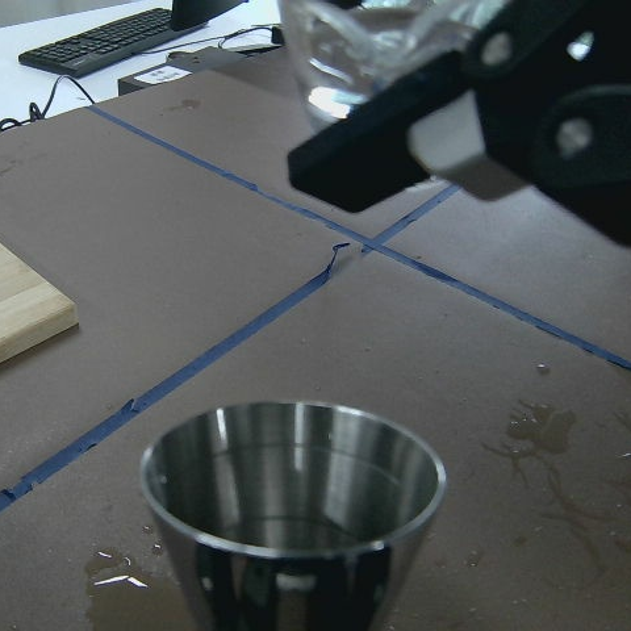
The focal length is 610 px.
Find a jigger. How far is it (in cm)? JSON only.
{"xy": [292, 502], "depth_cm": 15.7}
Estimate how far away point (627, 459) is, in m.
0.351
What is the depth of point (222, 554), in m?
0.103
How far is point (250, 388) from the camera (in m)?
0.382
